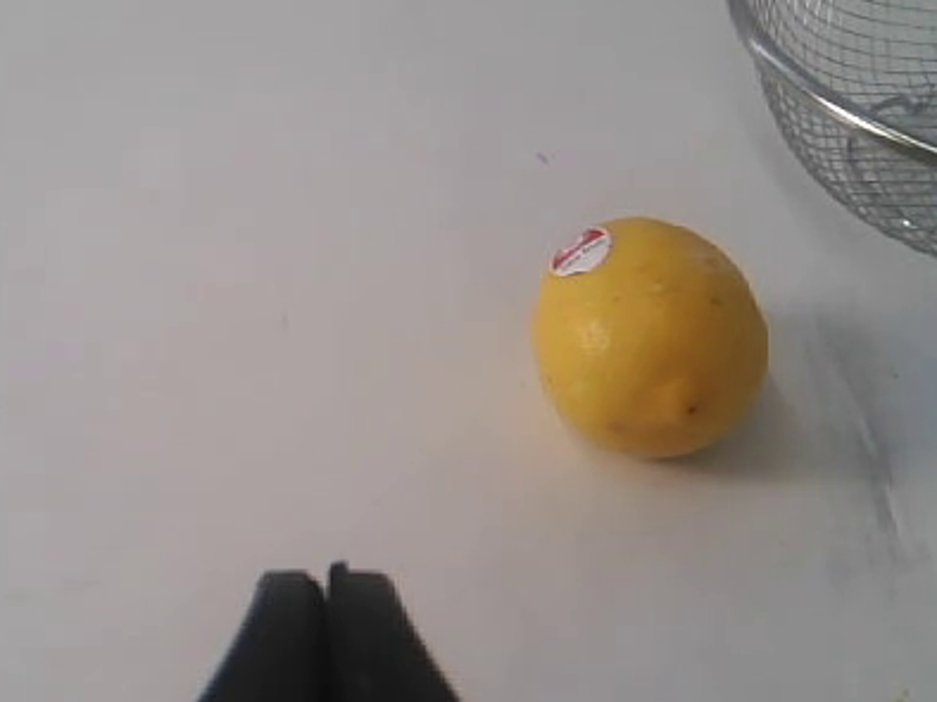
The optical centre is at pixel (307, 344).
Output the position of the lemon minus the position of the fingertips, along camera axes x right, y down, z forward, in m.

(0.076, -0.037, 0.148)

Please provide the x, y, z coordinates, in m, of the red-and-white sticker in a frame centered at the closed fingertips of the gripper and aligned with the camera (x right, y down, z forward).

(0.066, -0.054, 0.166)

